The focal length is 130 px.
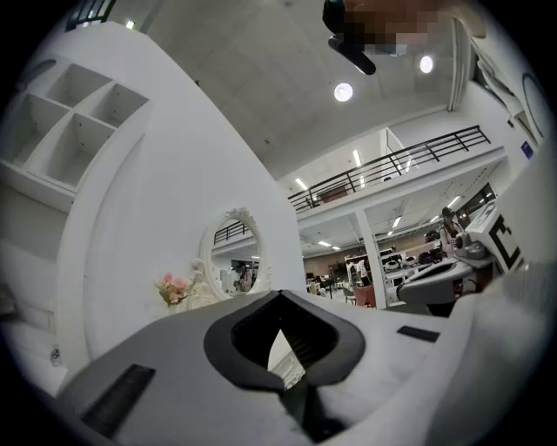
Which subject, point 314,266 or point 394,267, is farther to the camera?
point 314,266

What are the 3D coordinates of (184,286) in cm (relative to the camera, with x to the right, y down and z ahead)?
(-37.4, 25.0, 42.1)

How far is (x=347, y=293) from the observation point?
3.336 metres

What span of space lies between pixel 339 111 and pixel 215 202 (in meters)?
5.075

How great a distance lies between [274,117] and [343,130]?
2.531 metres

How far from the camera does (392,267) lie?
7.920 feet

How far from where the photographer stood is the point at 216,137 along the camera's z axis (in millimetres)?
1058

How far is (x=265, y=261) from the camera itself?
3.484 feet

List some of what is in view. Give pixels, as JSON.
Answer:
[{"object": "mirror", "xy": [234, 253]}]

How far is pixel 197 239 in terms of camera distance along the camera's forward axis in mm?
698

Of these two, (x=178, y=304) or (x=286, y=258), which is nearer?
(x=178, y=304)

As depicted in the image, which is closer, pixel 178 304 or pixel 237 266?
pixel 178 304

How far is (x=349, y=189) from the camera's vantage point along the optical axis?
11.748 feet

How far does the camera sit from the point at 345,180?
382.8 centimetres

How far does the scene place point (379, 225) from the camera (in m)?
4.440

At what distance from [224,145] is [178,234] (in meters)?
0.985

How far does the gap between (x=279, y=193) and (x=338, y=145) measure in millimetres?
4441

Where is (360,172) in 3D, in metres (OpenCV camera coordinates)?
(2.757, -1.712, 3.861)
